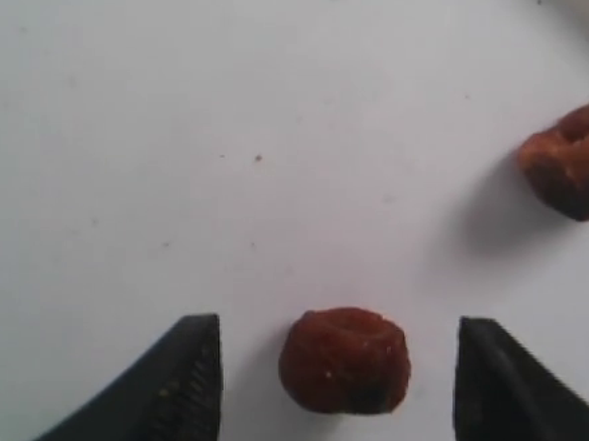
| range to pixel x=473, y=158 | 146 mm |
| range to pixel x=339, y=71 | 143 mm |
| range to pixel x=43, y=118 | 149 mm |
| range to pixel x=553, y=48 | 140 mm |
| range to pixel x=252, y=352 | 158 mm |
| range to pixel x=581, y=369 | 156 mm |
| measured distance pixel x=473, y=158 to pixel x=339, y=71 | 36 mm |
